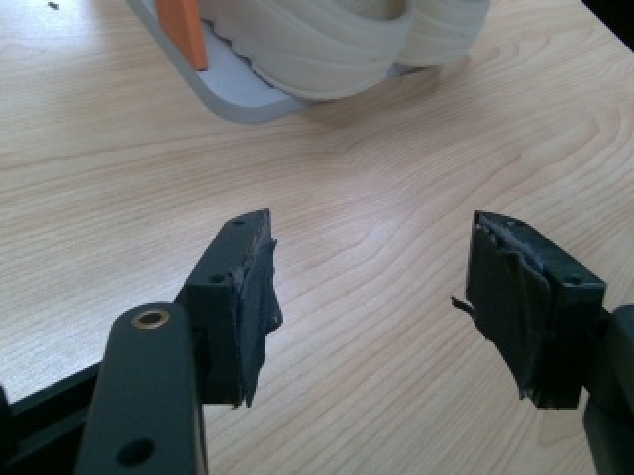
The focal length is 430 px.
1. How do the point at (x=359, y=282) and the point at (x=183, y=347) compare, which is closer to the camera?
the point at (x=183, y=347)
2. Estimate the true distance between the point at (x=401, y=394) and the point at (x=183, y=347). Report lengths in millimeters.
approximately 142 millimetres
3. As seen in the photo, which lies farther from the camera: the point at (x=629, y=345) or the point at (x=401, y=394)?
the point at (x=401, y=394)
4. depth from camera for the point at (x=335, y=454)
Report lengths in millimeters.
approximately 164 millimetres
5. The point at (x=359, y=282) from the point at (x=335, y=454), distance, in millimeters?
approximately 76 millimetres
